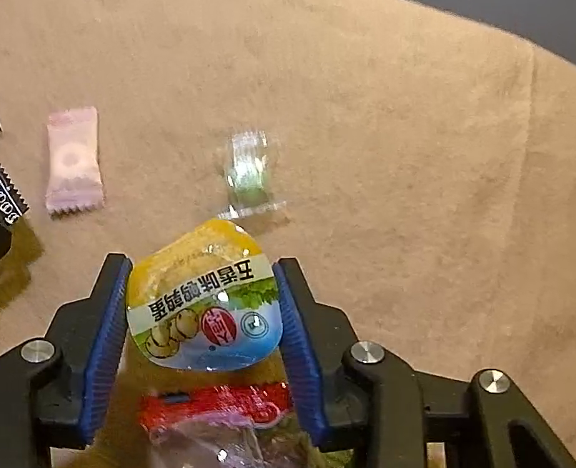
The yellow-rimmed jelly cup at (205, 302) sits 10.7 centimeters from the camera.
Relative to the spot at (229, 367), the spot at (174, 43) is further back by 8.4 centimeters.
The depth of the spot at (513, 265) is 15.5 centimeters.
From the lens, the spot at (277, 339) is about 10.8 centimeters away.
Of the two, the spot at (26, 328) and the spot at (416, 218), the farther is the spot at (416, 218).
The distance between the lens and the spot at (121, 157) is 16.2 centimeters.
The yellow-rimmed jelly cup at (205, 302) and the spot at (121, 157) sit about 8.5 centimeters from each other.
